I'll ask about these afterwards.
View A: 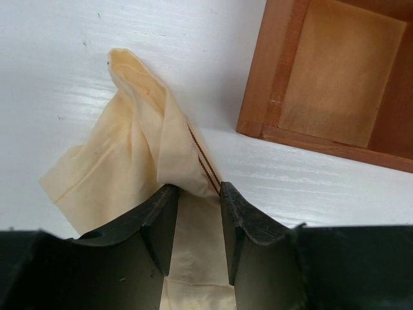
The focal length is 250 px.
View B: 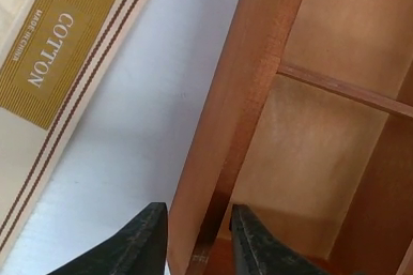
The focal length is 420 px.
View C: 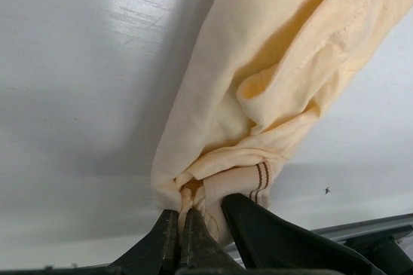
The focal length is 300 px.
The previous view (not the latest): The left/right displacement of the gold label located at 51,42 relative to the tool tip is 5.2cm to the left.
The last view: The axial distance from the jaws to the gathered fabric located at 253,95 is 3.1cm.
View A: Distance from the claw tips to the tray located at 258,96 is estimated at 6.1cm.
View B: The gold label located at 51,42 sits 14.7cm from the camera.
